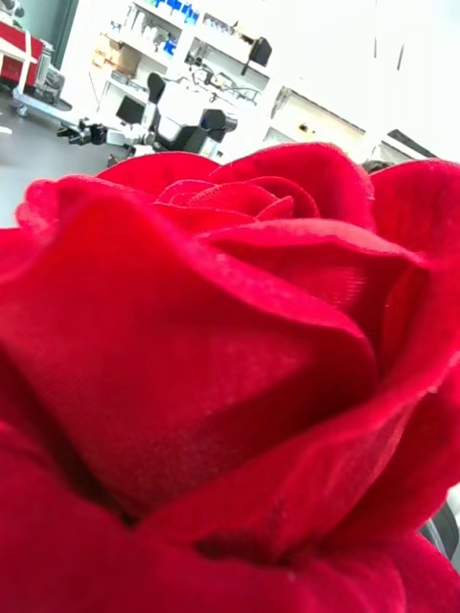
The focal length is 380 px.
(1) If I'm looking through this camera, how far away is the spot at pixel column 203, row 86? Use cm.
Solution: 195 cm
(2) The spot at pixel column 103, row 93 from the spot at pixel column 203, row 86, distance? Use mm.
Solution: 5336 mm
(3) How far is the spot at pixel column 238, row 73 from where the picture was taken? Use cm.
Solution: 540 cm
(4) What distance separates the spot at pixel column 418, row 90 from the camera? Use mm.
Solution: 4702 mm
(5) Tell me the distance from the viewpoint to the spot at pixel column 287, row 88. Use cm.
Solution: 518 cm
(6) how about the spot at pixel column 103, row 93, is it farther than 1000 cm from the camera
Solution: No
